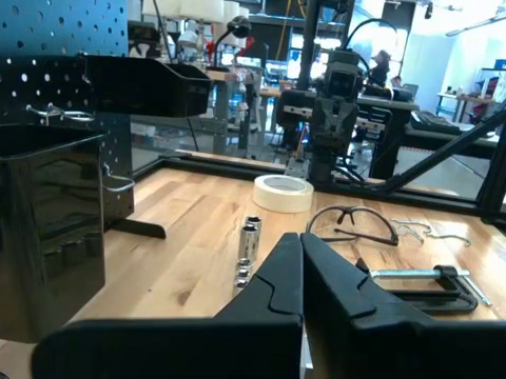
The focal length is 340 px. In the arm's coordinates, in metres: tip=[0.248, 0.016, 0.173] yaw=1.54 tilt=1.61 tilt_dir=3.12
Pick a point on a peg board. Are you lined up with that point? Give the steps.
Peg board: pixel (10, 42)
Going straight down, the gripper lands: below the image
Error right in the image ≈ -0.230 m
Error up in the image ≈ 0.194 m
Image right, in the arm's axes = (cos(yaw), sin(yaw)) = (cos(1.54), sin(1.54)) = (0.031, 1.000)
Image up, in the arm's axes = (-sin(yaw), cos(yaw)) = (-1.000, 0.031)
Move = error right × image right + error up × image up = -0.230 × (0.031, 1.000) + 0.194 × (-1.000, 0.031) = (-0.201, -0.224) m
Target = tip + move = (0.248, 0.016) + (-0.201, -0.224) = (0.047, -0.208) m
Distance to move = √((-0.201)² + (-0.224)²) = 0.301 m
Lined up (within 0.02 m)? 0.301 ≥ 0.02, so no
